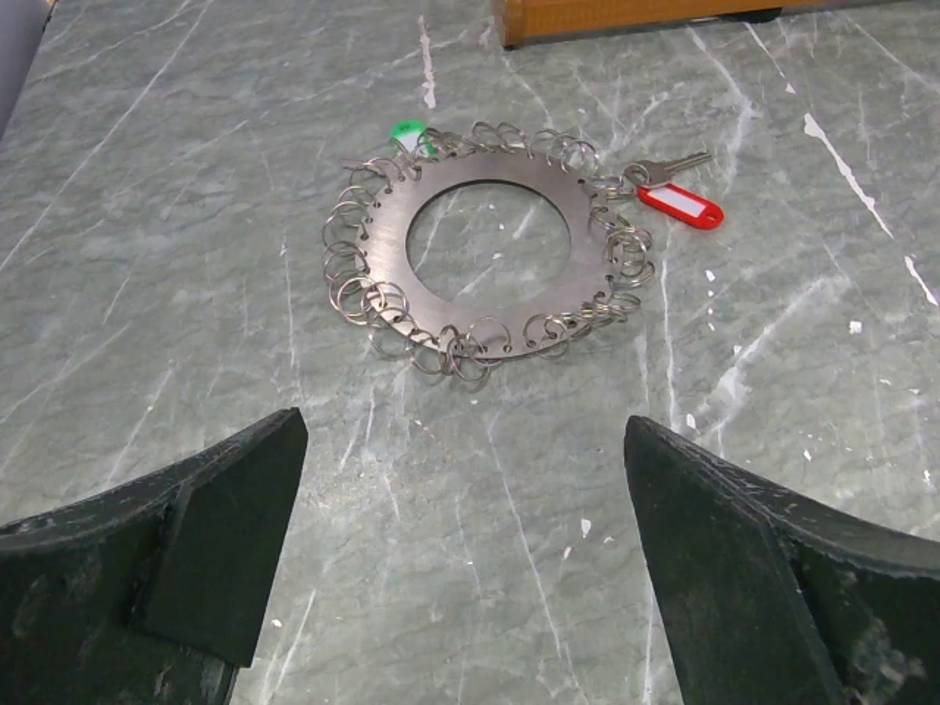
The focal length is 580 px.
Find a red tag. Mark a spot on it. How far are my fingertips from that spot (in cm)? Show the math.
Where the fingertips would meet: pixel (473, 429), depth ≈ 14.9 cm
Red tag: pixel (670, 199), depth ≈ 31.2 cm
Forward = object depth - fingertip depth = 31.2 - 14.9 = 16.3 cm
Right of the fingertips ≈ 10.9 cm
Down from the fingertips ≈ -10.5 cm
Total distance = sqrt(forward^2 + right^2 + down^2) = sqrt(16.3^2 + 10.9^2 + (-10.5)^2) = 22.2 cm
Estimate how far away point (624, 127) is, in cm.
34.8
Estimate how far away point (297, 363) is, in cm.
27.6
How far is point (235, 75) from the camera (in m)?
0.39
